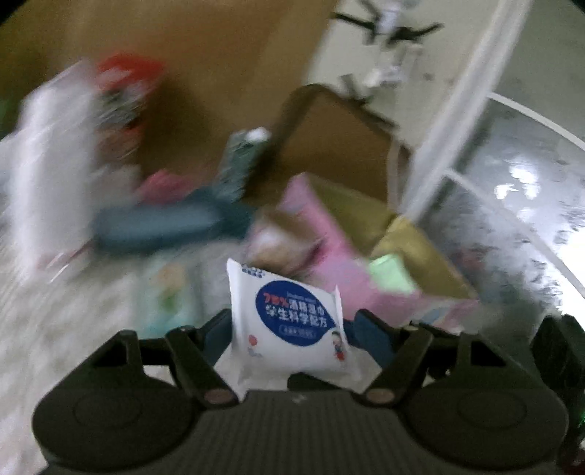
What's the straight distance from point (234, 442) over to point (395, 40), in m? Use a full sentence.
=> The distance separating point (234, 442) and point (395, 40) is roughly 0.63 m.
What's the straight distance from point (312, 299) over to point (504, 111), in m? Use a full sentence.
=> The distance separating point (312, 299) and point (504, 111) is roughly 0.74 m.
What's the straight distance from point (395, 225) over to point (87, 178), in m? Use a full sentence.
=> The distance separating point (395, 225) and point (87, 178) is roughly 0.61 m.
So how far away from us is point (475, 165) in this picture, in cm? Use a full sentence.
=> In this image, the depth of point (475, 165) is roughly 57 cm.
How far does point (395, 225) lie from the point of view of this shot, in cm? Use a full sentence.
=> Seen from the camera, point (395, 225) lies at a depth of 62 cm.
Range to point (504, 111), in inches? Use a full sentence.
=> From the viewpoint of this photo, point (504, 111) is 19 in away.
